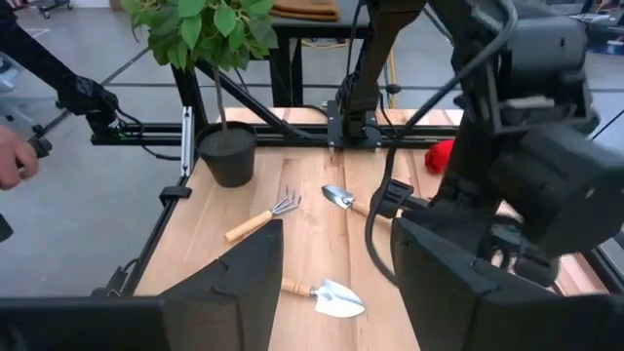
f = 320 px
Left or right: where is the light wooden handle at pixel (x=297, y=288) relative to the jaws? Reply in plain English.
Relative to the gripper, the light wooden handle at pixel (x=297, y=288) is on the left.

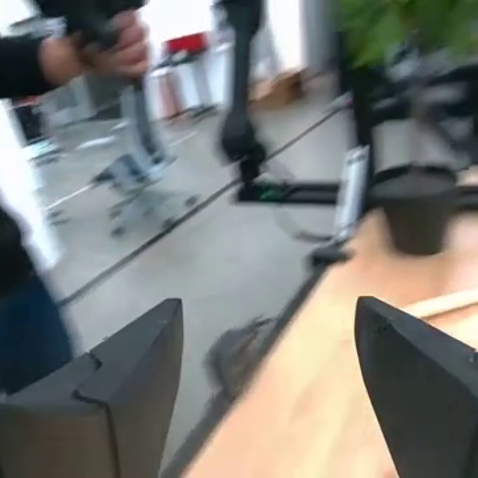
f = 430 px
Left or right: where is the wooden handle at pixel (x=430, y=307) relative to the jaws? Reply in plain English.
Relative to the gripper, the wooden handle at pixel (x=430, y=307) is on the right.

